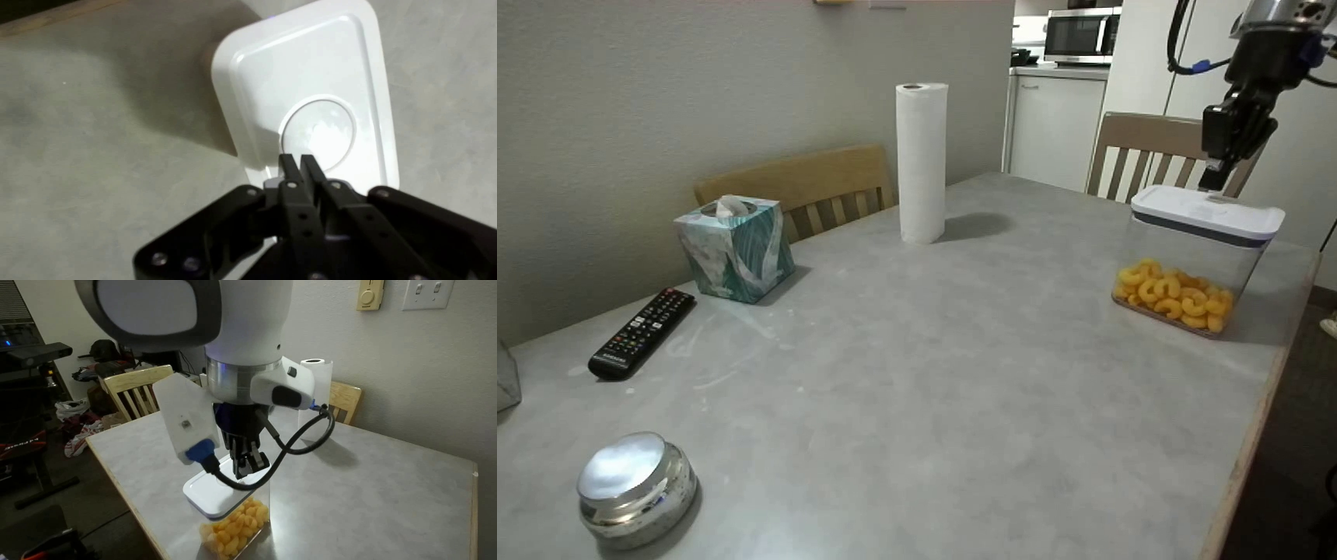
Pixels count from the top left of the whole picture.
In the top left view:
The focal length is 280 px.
Prompt: Is the button at 321,125 nearer than 76 mm to the camera or not? Return a boolean.
Response: false

Prompt: What's the camera-distance offset of the point at 278,72 beyond the point at 384,252 (mm)? A rough figure will do.
Response: 92

Prompt: i need the depth for the point at 193,187
(Unit: mm) A rough figure will do.
Response: 360

Prompt: Could you work out the distance between the point at 193,187 and the button at 321,125 (mm)? A rough figure will do.
Response: 220

Prompt: Is distance camera to the point at 77,166 smaller than 200 mm? Return a boolean.
Response: false

Prompt: How far is the point at 220,38 from me, looking through this camera (mm)? A rough figure will do.
Response: 309

Prompt: For this image, determine the depth of the point at 335,51. (Unit: mm) A rough figure will do.
Response: 173

Prompt: At what distance from the camera does the point at 262,107 appear (mm)? A rough figure will do.
Response: 176

